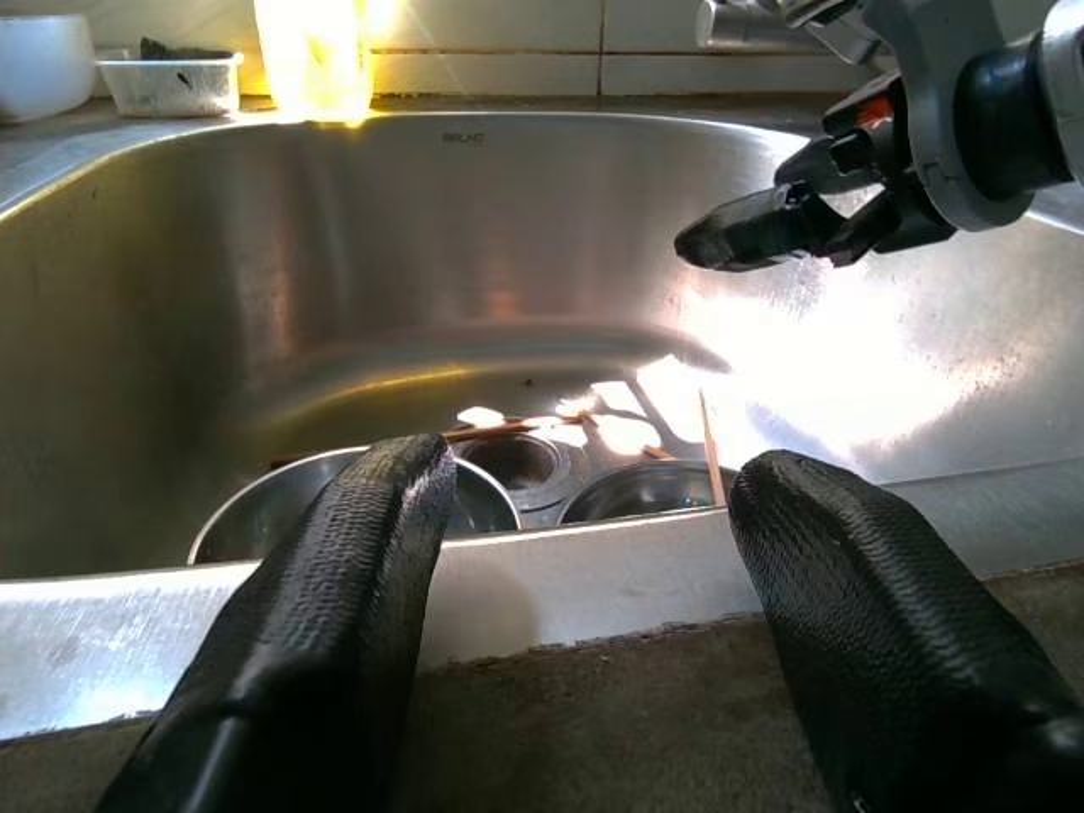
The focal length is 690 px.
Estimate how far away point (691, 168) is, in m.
0.520
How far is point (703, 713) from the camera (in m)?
0.089
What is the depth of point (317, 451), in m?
0.487
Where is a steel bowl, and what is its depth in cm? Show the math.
Location: (656, 486)
Endpoints: (573, 498), (708, 480)
Span in pixels = √((708 − 573)² + (498 − 480)²) = 136 px
Real span ≈ 8.9 cm
Depth = focal length × real span ÷ span in pixels = 690 × 8.9 ÷ 136 = 45.2 cm
